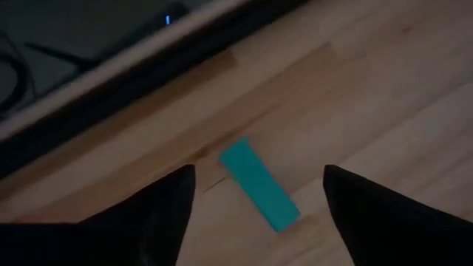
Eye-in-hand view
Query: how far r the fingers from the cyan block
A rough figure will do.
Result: approx. 8 centimetres
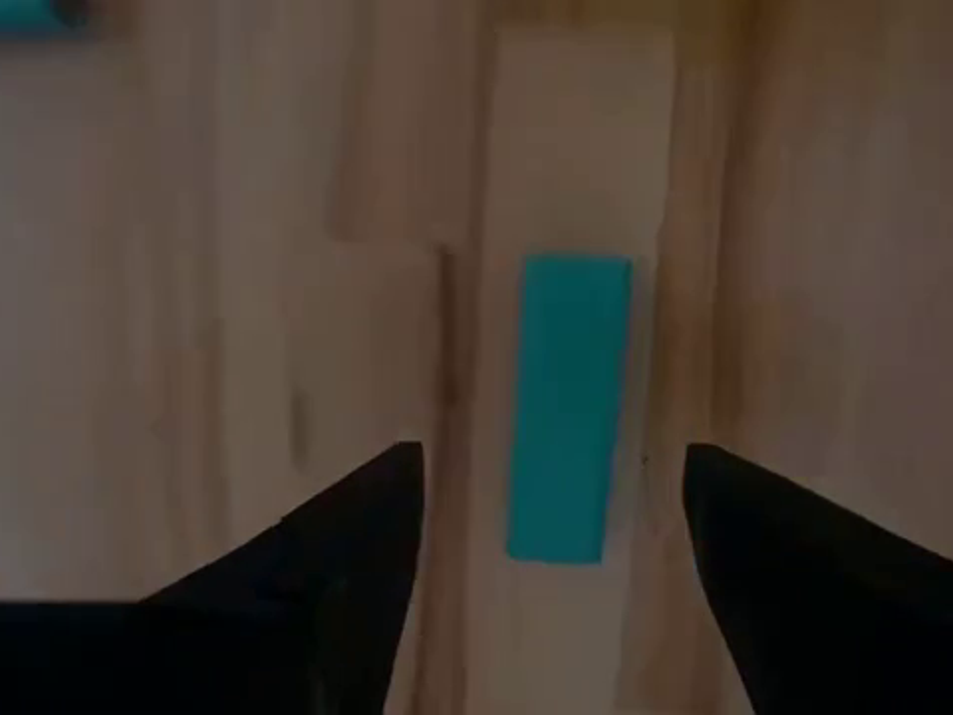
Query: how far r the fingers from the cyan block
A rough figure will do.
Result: approx. 5 centimetres
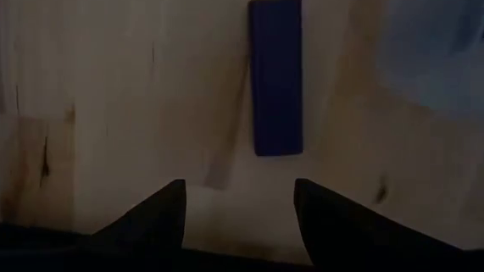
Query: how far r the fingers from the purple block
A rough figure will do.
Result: approx. 6 centimetres
